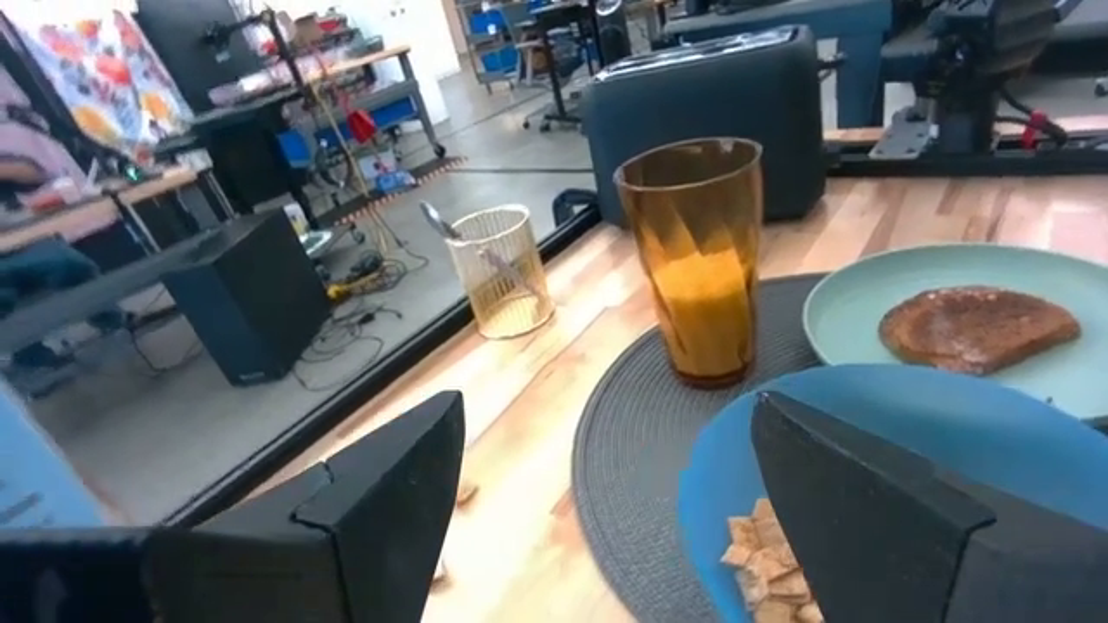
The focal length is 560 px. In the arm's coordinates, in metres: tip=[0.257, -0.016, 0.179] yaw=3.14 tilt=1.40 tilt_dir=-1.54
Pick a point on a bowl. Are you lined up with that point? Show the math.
Bowl: pixel (975, 440)
Spot straight below the gripper: below the picture
Gap right in the picture ≈ 0.165 m
Gap up in the picture ≈ 0.117 m
Picture right, in the arm's axes = (cos(yaw), sin(yaw)) = (cos(3.14), sin(3.14)) = (-1.000, 0.002)
Picture up, in the arm's axes = (-sin(yaw), cos(yaw)) = (-0.002, -1.000)
Move = gap right × picture right + gap up × picture up = 0.165 × (-1.000, 0.002) + 0.117 × (-0.002, -1.000) = (-0.165, -0.117) m
Goal = tip + move = (0.257, -0.016) + (-0.165, -0.117) = (0.092, -0.133) m
Length of the move = √((-0.165)² + (-0.117)²) = 0.202 m
Lined up (within 0.02 m)? 0.202 ≥ 0.02, so no
